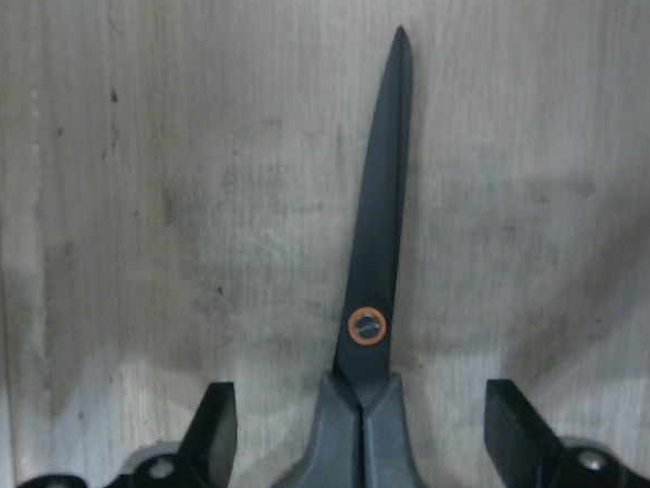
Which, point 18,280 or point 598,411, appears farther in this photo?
point 598,411

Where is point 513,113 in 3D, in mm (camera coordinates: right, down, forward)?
(53, -36, 142)

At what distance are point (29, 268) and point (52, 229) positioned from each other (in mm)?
11

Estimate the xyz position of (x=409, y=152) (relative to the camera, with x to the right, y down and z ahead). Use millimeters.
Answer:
(24, -26, 144)

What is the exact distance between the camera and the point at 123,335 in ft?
0.48

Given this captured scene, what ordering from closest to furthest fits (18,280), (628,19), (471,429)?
1. (18,280)
2. (628,19)
3. (471,429)

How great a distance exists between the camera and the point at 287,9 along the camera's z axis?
139 millimetres

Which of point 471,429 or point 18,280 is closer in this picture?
point 18,280

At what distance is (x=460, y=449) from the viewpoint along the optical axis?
0.16 metres

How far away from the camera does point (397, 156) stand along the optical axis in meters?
0.14

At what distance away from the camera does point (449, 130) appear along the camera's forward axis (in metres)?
0.14

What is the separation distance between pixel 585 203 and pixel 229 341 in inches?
4.35

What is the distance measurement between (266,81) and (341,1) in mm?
30

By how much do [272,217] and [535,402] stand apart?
9.7cm

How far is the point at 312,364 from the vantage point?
154 millimetres

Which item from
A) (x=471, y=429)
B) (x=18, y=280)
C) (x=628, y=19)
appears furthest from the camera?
(x=471, y=429)

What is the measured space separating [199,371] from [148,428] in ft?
0.07

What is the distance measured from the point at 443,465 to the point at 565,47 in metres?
0.13

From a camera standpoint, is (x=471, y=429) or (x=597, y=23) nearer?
(x=597, y=23)

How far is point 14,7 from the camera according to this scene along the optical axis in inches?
4.39

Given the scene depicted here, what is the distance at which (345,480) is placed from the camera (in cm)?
13.9

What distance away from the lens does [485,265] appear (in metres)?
0.15

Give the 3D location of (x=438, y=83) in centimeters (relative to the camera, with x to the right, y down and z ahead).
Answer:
(3.1, -4.4, 14.1)
